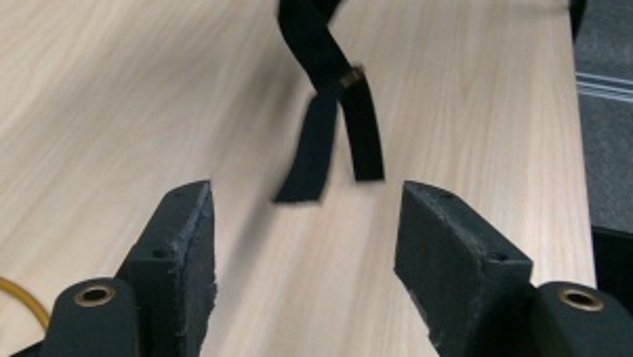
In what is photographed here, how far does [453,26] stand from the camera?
13.99 inches

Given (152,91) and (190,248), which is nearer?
(190,248)

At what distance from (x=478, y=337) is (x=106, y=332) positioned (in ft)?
0.19

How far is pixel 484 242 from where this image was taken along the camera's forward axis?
79 millimetres

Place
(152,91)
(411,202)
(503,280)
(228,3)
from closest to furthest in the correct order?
1. (503,280)
2. (411,202)
3. (152,91)
4. (228,3)

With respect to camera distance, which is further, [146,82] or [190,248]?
[146,82]

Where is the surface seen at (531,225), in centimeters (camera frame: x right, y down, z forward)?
(10.9, 2.4, 24.5)

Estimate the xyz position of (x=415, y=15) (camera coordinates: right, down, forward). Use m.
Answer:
(0.075, -0.125, 0.363)

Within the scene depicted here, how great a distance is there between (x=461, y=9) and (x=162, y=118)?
0.805 feet

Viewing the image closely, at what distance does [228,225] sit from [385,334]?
0.310ft

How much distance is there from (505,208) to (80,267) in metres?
0.22

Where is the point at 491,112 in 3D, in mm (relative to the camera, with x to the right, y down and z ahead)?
(107, -41, 298)

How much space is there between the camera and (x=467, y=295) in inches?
3.07

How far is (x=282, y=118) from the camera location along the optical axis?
0.29 metres

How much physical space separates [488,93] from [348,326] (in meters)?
0.19

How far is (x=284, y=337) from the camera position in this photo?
0.663 ft

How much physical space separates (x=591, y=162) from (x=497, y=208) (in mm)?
1035

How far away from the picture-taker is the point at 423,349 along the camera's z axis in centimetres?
20.2

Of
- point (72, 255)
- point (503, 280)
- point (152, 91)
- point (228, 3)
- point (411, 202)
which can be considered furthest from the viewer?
point (228, 3)

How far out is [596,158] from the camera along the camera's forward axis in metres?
1.14

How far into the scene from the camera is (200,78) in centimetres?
31.1

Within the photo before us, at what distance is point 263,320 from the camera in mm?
206

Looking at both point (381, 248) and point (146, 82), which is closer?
point (381, 248)
